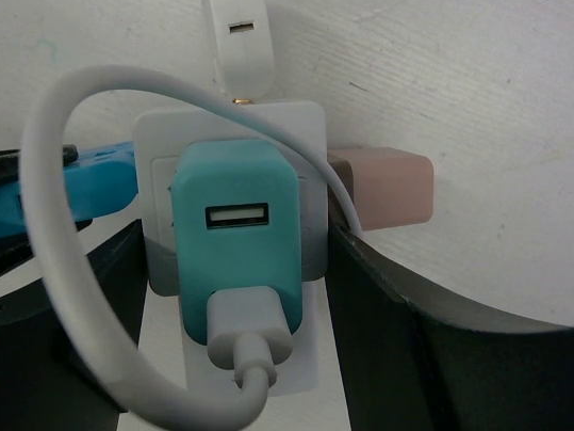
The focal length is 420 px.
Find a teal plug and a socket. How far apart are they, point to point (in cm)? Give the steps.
Teal plug: at (234, 188), depth ≈ 9.9 cm
Socket: at (165, 129), depth ≈ 12.1 cm
Gap across the image ≈ 2.6 cm
Depth gap = 12.1 − 9.9 = 2.2 cm
Straight-line distance = √(gap across the image² + depth gap²) = √(2.6² + 2.2²) = 3.4 cm
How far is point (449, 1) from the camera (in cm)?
18.7
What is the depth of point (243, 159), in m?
0.102
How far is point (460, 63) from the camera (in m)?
0.191
